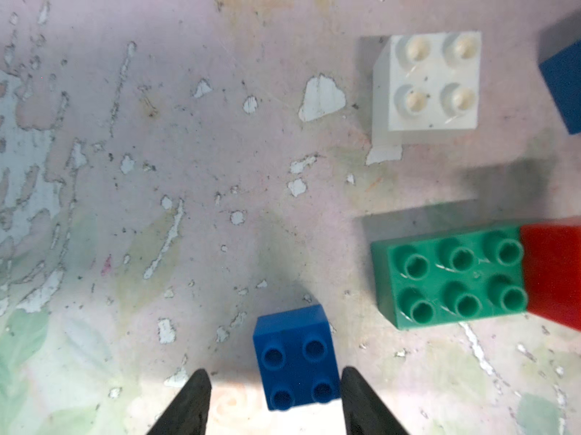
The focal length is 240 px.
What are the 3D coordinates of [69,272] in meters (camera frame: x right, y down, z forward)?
(-0.108, 0.025, 0.112)

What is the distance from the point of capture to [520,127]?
0.113 meters

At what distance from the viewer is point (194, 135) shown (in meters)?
0.111

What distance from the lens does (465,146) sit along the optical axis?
113mm

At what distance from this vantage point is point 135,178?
0.365ft

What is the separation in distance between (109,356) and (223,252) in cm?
7.6

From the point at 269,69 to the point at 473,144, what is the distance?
0.306ft

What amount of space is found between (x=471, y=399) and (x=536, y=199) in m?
0.089

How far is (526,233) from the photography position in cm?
9.5

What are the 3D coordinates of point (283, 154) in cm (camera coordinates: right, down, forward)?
(-0.4, -2.6, 11.2)

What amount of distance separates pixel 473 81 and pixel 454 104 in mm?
13

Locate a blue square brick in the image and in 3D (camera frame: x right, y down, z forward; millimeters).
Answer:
(294, 358), at (1, 50, 91)

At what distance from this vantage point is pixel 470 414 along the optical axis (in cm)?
11.5

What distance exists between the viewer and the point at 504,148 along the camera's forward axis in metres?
0.113

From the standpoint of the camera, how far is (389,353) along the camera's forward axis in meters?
0.114

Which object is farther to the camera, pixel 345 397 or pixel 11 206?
pixel 11 206

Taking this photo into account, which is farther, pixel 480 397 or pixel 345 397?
pixel 480 397

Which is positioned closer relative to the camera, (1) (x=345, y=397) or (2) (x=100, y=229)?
(1) (x=345, y=397)
